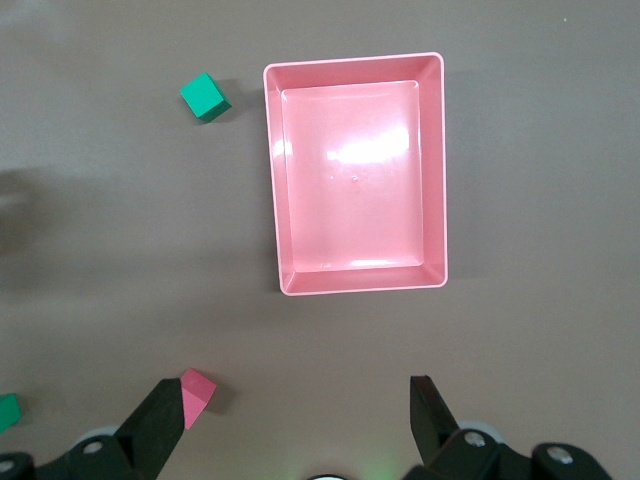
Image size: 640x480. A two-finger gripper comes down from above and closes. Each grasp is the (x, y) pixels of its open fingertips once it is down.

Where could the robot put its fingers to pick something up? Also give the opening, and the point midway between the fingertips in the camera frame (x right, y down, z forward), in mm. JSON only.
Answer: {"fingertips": [[190, 111], [227, 85]], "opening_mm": 71, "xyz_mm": [-175, -220, 594]}

